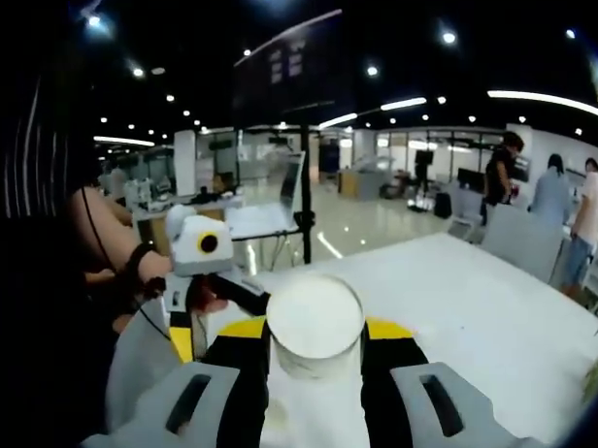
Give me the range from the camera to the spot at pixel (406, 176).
Its depth is about 210.6 inches.
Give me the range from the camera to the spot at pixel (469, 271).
Its depth is about 23.4 inches.
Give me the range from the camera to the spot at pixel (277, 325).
Its depth is about 3.7 inches.
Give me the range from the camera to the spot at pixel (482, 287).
Its depth is about 19.0 inches.
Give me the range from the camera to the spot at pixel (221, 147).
Its depth is about 247.6 inches.
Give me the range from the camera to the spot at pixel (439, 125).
Its depth is about 176.7 inches.
